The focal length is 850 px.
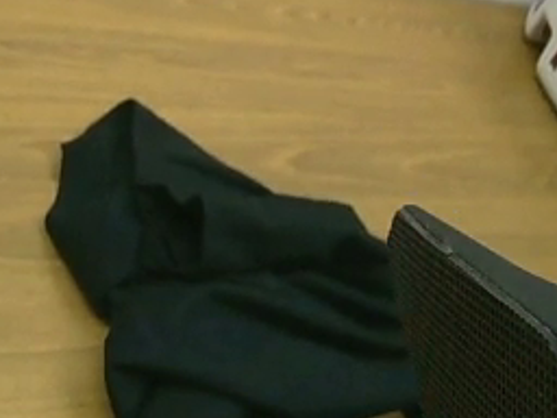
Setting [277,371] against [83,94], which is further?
[83,94]

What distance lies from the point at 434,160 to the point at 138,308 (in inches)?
12.54

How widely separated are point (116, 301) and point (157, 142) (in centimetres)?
12.2

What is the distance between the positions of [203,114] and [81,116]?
0.092 m

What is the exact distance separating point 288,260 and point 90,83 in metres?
0.197

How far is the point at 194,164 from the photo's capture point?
0.537m

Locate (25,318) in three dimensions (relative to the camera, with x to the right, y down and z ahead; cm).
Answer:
(-13.5, 5.8, 44.8)

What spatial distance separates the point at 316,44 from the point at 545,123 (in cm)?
22.3

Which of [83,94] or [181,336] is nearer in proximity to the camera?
[181,336]

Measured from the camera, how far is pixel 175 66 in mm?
626

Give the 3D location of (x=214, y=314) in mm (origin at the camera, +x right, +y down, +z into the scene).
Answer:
(-35, 55, 456)

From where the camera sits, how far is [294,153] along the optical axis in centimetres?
62.0

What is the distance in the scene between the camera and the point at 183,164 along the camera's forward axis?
533mm

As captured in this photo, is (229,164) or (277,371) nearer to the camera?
(277,371)

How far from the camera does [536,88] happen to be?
2.685ft

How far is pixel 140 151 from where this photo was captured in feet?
1.700

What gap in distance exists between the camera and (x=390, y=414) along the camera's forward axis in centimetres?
51.0

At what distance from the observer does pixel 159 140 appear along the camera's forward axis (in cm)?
53.7

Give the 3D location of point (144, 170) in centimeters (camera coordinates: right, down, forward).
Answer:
(-8.1, -2.3, 50.8)

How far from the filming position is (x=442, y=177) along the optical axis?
674mm

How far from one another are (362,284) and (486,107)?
1.024 feet
